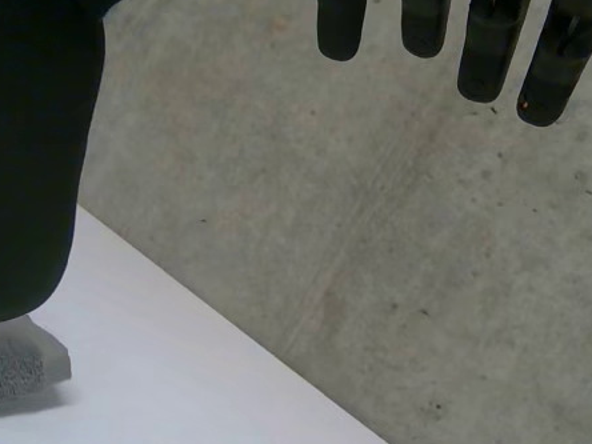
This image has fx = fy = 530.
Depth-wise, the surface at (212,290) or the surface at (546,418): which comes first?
The surface at (546,418)
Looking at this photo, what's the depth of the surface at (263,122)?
76.6 centimeters
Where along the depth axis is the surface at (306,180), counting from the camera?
73.2 centimeters
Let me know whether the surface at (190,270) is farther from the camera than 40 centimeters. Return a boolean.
True
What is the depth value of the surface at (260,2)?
78.2 centimeters
